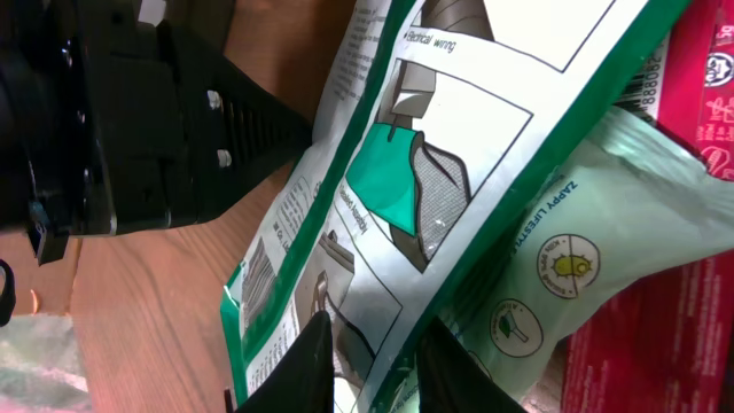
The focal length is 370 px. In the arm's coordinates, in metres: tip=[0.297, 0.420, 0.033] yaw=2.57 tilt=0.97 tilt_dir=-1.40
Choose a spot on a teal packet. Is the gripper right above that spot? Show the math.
Teal packet: pixel (631, 217)
Where the gripper would land: (363, 341)
Offset right in the picture ~ 0.059 m
Offset up in the picture ~ 0.026 m
Picture right, in the arm's axes = (cos(yaw), sin(yaw)) = (cos(2.57), sin(2.57)) = (-0.841, 0.541)
Picture up, in the arm's axes = (-sin(yaw), cos(yaw)) = (-0.541, -0.841)
Move = offset right * picture right + offset up * picture up = 0.059 * (-0.841, 0.541) + 0.026 * (-0.541, -0.841) = (-0.064, 0.010) m
Target = tip + move = (0.297, 0.420) + (-0.064, 0.010) = (0.233, 0.430) m
Length of the move = sqrt((-0.064)**2 + 0.010**2) = 0.065 m
Lined up (within 0.02 m)? 0.065 >= 0.02, so no
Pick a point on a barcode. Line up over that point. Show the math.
Barcode: pixel (258, 280)
Where the gripper would land: (363, 341)
Offset right in the picture ~ -0.090 m
Offset up in the picture ~ 0.017 m
Picture right, in the arm's axes = (cos(yaw), sin(yaw)) = (cos(2.57), sin(2.57)) = (-0.841, 0.541)
Picture up, in the arm's axes = (-sin(yaw), cos(yaw)) = (-0.541, -0.841)
Move = offset right * picture right + offset up * picture up = -0.090 * (-0.841, 0.541) + 0.017 * (-0.541, -0.841) = (0.066, -0.063) m
Target = tip + move = (0.297, 0.420) + (0.066, -0.063) = (0.363, 0.357) m
Length of the move = sqrt(0.066**2 + (-0.063)**2) = 0.091 m
Already lined up (within 0.02 m)? 0.091 >= 0.02, so no
